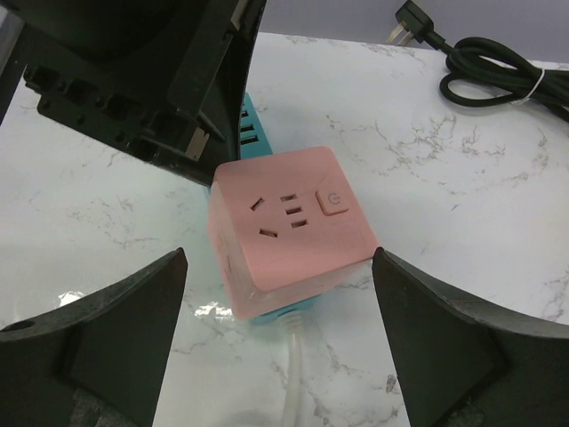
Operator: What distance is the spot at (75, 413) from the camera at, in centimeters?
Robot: approximately 7.3 cm
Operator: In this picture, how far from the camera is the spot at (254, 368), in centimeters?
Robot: approximately 20.7 cm
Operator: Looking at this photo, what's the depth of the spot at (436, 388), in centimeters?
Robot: approximately 9.2 cm
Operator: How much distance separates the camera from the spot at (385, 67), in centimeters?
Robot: approximately 31.5 cm
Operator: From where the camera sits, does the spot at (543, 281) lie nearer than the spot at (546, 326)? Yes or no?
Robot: no
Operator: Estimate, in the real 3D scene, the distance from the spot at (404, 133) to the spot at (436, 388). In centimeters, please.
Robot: approximately 23.4 cm
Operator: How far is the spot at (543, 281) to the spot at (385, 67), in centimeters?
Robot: approximately 21.6 cm
